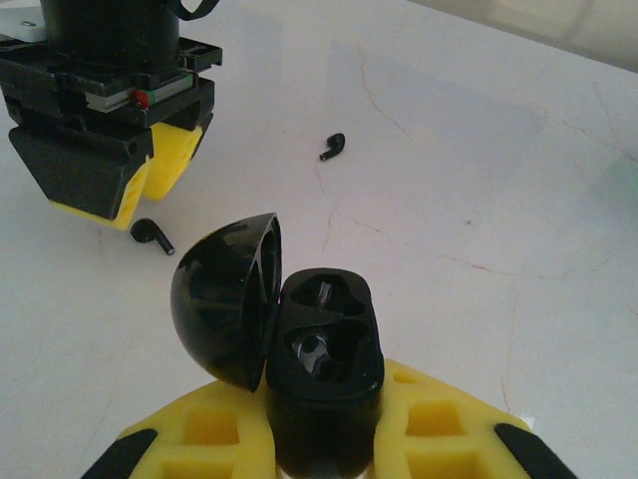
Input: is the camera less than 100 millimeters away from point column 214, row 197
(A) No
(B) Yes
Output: (A) No
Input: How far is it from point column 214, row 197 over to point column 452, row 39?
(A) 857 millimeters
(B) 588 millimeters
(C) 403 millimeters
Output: (C) 403 millimeters
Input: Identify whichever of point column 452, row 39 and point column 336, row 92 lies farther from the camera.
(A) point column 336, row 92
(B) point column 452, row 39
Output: (B) point column 452, row 39
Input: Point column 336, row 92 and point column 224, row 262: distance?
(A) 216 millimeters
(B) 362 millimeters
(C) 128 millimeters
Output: (B) 362 millimeters
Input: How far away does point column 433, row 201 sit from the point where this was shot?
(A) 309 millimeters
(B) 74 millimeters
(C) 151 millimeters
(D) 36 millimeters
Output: (A) 309 millimeters
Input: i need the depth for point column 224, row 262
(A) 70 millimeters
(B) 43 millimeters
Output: (A) 70 millimeters
